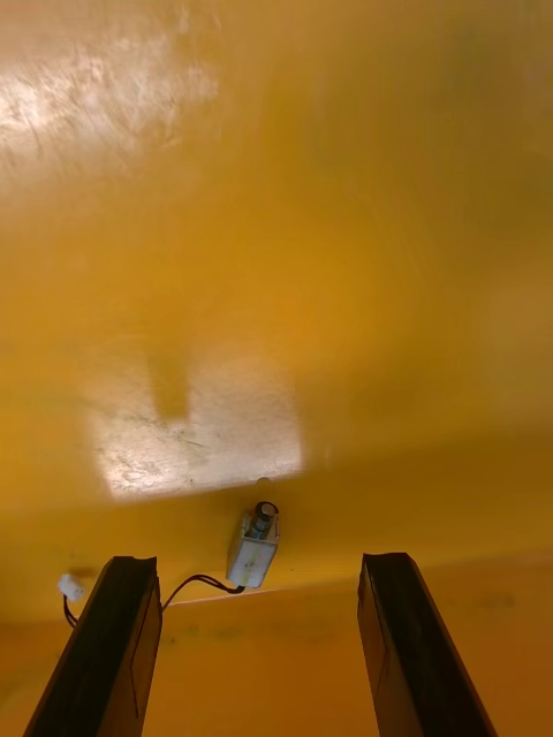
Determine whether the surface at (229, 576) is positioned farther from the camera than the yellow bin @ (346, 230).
yes
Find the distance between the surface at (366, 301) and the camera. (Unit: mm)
100
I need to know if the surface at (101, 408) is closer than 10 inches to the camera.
yes
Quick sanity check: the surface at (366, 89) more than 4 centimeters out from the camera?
yes
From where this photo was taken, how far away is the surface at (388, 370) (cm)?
10.9
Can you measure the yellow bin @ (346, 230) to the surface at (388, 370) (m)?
0.036
